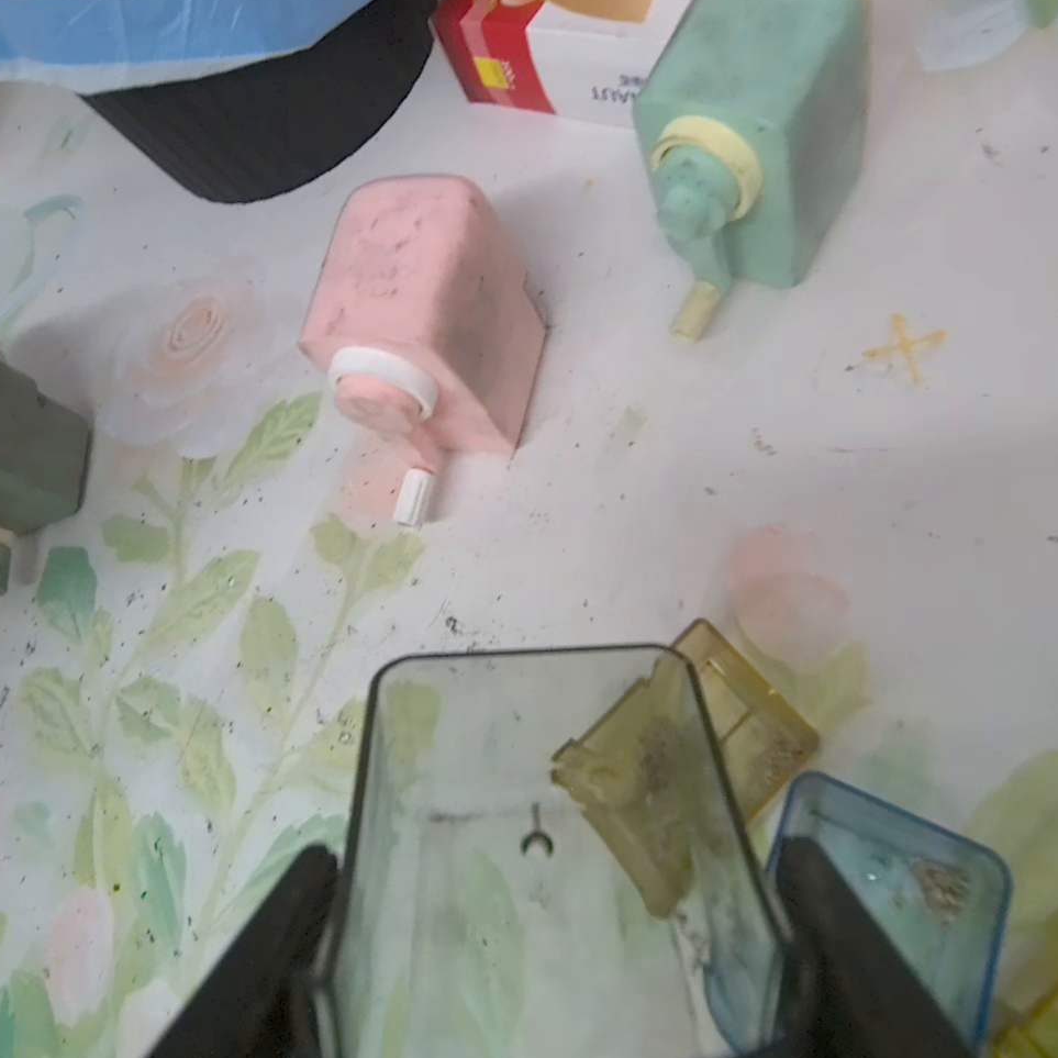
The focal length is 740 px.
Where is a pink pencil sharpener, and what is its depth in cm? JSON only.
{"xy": [421, 333], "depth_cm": 21.9}
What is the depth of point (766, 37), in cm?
21.4
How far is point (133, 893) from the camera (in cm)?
26.5
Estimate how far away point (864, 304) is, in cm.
26.0
